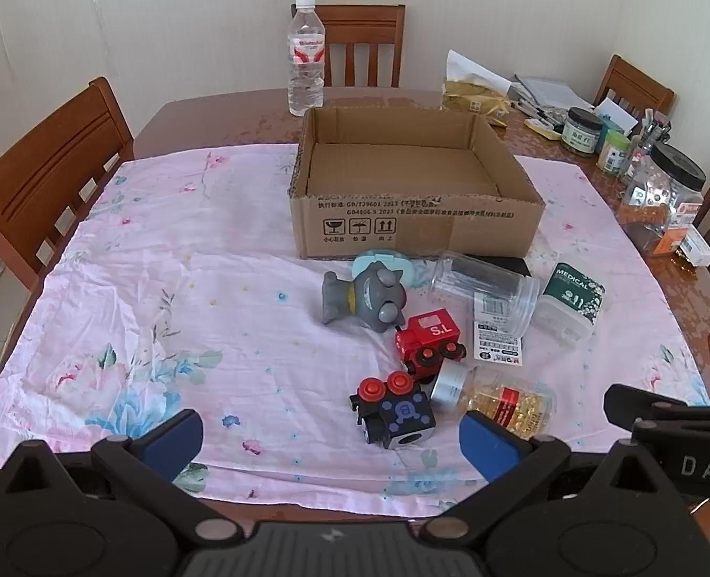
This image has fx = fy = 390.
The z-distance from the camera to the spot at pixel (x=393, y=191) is 45.8 cm.
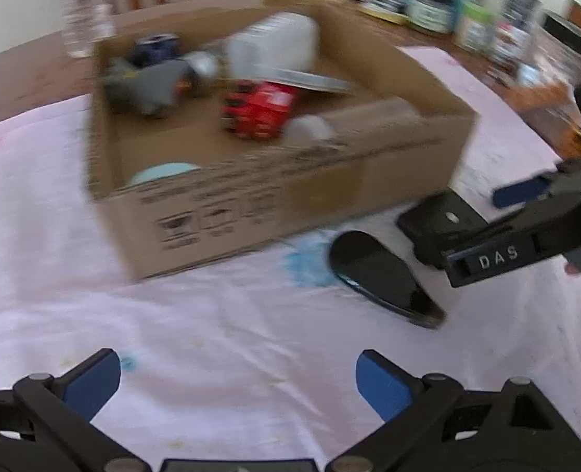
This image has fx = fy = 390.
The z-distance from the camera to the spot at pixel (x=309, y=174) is 21.3 cm.
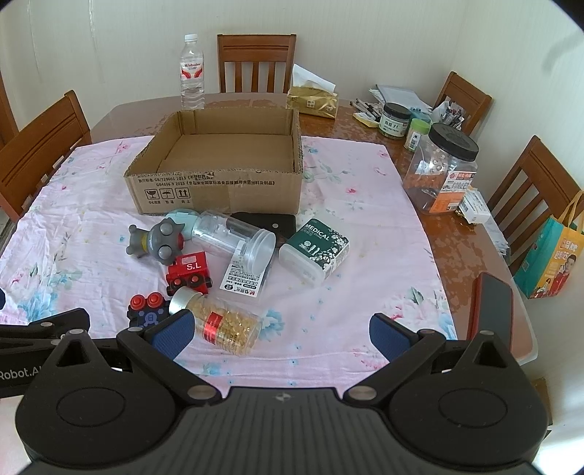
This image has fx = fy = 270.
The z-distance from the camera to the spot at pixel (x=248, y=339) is 25.3 cm.
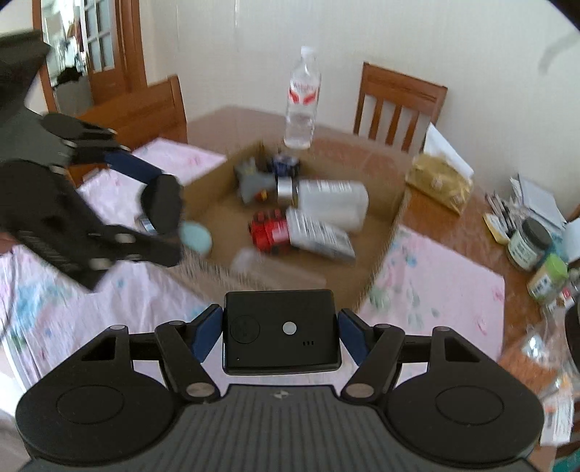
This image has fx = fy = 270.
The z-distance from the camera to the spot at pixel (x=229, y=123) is 64.0 cm.
